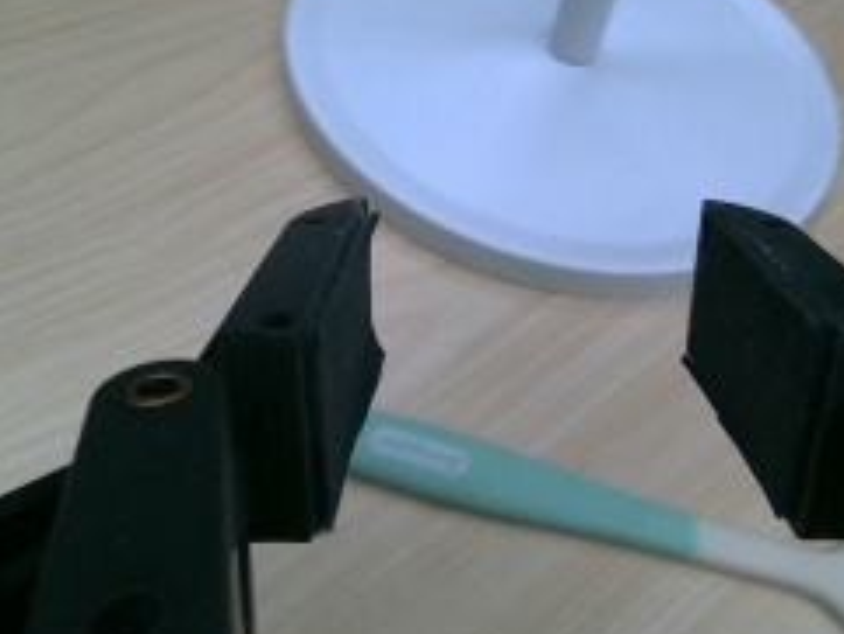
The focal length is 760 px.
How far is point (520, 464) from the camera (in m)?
0.190
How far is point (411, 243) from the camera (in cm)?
23.5
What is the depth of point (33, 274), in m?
0.207
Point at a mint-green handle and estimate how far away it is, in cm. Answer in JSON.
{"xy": [422, 460], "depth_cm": 18.6}
